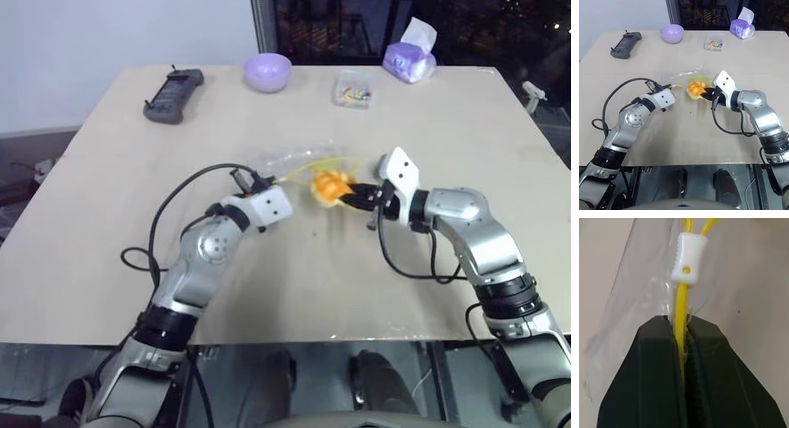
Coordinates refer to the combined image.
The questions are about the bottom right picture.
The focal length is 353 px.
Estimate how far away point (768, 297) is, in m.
0.153
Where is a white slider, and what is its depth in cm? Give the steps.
Pixel: (685, 256)
Edge pixels: (682, 283), (693, 233)
Size in the image = √((693 − 682)² + (283 − 233)²) = 51 px
Actual size ≈ 1.2 cm
Depth = focal length × actual size / size in the image = 353 × 1.2 / 51 = 8.3 cm
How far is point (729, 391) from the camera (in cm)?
6.5
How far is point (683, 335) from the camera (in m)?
0.081
